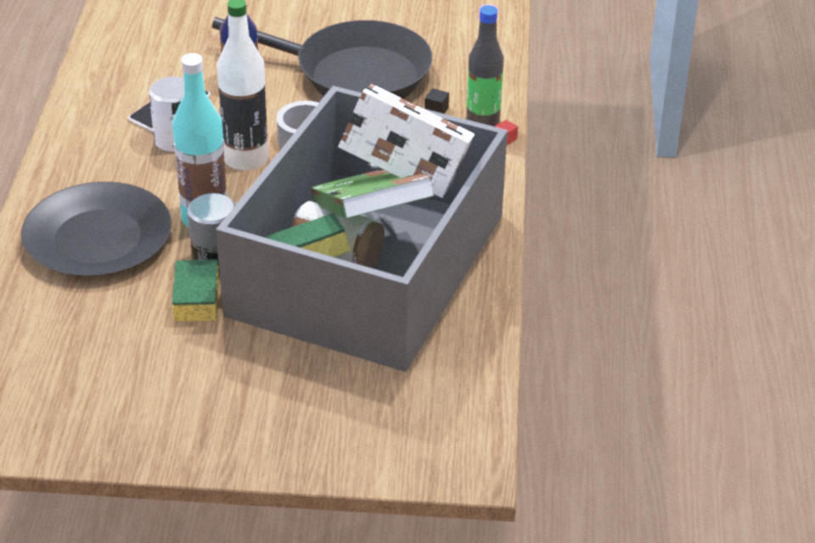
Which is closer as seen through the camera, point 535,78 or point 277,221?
point 277,221

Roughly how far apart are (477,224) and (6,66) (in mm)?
2222

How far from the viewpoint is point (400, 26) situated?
3.093 meters

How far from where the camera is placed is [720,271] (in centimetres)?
386.0

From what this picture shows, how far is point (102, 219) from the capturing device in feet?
8.929

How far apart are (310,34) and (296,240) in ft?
2.476

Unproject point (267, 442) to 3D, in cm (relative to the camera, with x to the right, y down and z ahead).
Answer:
(-19.4, 23.8, 235.8)

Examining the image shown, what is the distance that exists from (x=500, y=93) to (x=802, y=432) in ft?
3.564

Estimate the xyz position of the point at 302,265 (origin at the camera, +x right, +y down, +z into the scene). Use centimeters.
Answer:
(-15.0, -0.8, 241.8)

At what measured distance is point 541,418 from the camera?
349.6 centimetres

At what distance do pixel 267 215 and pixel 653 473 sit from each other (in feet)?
3.846

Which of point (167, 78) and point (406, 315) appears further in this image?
point (167, 78)

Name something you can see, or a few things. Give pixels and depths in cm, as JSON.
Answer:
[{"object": "plate", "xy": [96, 228], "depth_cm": 270.3}, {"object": "box", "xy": [405, 138], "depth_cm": 253.6}]

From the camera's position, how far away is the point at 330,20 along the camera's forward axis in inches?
125.50

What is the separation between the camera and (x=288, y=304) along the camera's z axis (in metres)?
2.480

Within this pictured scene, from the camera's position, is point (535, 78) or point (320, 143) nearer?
point (320, 143)

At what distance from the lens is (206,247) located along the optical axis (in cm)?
258.4

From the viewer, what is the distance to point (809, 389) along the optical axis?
3.572m
